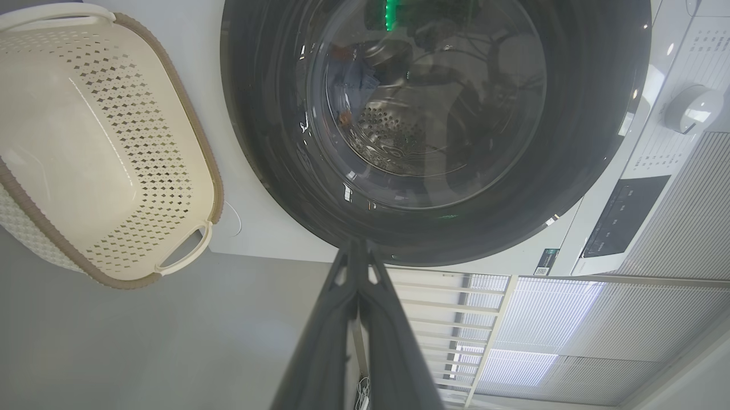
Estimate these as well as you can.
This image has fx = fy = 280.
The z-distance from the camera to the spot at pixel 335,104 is 37.3 centimeters.
